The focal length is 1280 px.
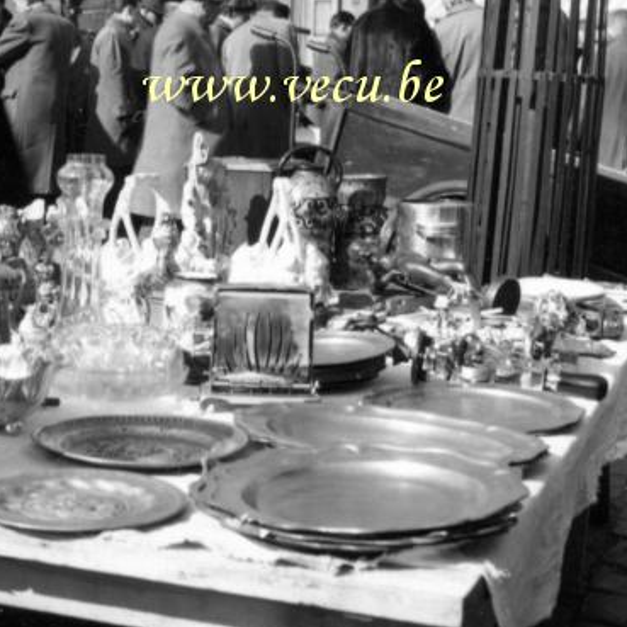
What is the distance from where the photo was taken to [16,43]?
6633 millimetres

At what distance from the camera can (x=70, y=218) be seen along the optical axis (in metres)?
2.53

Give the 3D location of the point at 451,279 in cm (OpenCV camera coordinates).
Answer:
(33, -8, 311)

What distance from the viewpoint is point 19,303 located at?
196 centimetres

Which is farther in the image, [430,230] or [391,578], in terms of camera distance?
[430,230]

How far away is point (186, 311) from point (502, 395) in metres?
0.60

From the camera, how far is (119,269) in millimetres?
2469

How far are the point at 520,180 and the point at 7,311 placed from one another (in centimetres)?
316

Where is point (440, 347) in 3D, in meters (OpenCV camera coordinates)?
(0.23, 0.06, 2.35)

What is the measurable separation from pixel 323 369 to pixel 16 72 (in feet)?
16.3

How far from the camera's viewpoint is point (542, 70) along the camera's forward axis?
465 cm

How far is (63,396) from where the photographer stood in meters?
2.11

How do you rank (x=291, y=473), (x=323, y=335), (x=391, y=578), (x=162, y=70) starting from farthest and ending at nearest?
(x=162, y=70) > (x=323, y=335) > (x=291, y=473) > (x=391, y=578)

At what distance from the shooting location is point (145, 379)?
2094 millimetres

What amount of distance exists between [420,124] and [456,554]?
13.8 ft

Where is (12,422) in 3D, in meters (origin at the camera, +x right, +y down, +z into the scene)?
(-0.44, 0.16, 1.86)

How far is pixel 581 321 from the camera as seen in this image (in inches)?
111

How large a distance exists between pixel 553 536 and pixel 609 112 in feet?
19.2

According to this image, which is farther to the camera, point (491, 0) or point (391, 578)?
point (491, 0)

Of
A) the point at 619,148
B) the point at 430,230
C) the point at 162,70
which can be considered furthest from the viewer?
the point at 619,148

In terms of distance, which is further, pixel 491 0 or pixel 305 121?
pixel 305 121

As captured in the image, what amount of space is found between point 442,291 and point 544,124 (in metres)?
1.77

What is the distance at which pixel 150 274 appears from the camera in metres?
2.48
